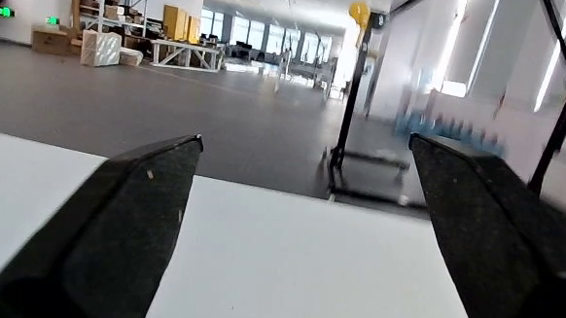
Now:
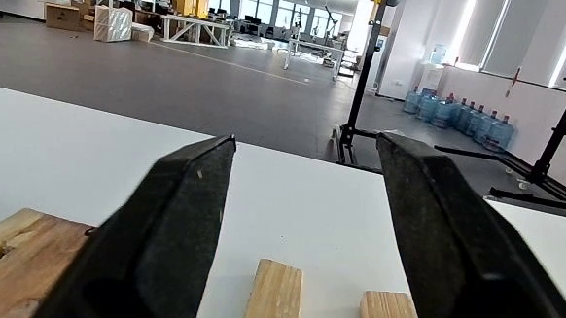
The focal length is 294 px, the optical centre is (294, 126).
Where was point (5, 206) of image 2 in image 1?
out of view
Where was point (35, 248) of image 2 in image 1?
out of view
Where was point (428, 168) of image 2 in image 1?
on the gripper
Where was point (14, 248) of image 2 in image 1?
out of view
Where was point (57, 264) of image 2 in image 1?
out of view
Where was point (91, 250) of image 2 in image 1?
on the gripper
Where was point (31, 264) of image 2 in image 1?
out of view
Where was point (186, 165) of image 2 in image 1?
on the gripper
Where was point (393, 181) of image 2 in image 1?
on the gripper
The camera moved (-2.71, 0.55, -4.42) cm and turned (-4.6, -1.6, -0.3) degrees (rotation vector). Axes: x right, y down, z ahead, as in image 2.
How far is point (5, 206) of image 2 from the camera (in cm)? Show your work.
In image 1: out of view, so can't triangulate
Depth by eye ≈ 25.7 cm
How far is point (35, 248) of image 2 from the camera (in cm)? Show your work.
In image 1: out of view, so can't triangulate
Depth by eye ≈ 19.8 cm
